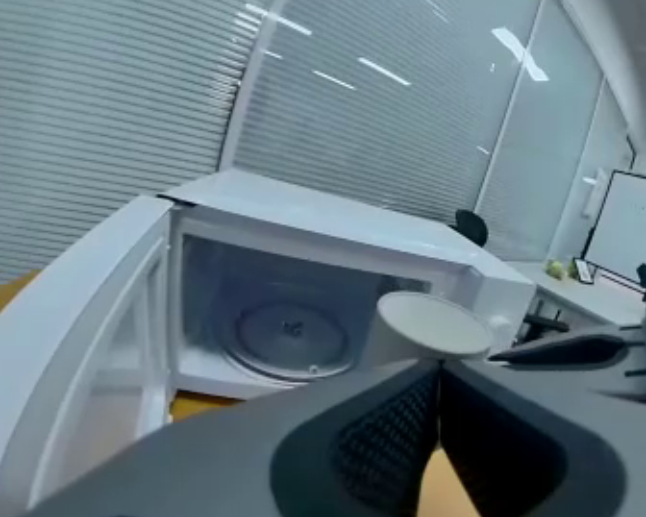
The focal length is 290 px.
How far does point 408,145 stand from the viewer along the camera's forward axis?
3.244 ft

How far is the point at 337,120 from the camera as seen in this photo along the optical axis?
871 mm

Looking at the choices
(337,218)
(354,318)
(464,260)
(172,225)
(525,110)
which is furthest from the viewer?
(525,110)

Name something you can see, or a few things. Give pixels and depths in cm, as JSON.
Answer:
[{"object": "cup", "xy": [435, 323], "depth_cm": 17.2}]

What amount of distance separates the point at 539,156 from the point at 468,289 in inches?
61.86

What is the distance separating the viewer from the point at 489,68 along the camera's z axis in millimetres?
945

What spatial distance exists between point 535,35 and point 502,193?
2.918 feet

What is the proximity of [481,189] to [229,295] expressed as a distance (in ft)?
3.95

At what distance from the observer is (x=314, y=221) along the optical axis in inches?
13.43

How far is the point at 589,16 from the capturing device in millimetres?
964

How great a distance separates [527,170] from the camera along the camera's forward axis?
1302 mm

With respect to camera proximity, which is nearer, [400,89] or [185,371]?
[185,371]

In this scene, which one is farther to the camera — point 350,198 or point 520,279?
point 350,198

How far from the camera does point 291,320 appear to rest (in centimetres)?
52.0

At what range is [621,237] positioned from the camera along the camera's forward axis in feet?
5.09

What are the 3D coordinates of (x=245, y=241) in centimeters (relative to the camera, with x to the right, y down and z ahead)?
(-7.9, -1.7, 31.1)

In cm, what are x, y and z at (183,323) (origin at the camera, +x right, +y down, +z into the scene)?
(-17.5, 8.1, 37.5)

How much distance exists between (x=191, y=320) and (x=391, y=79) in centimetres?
90.3
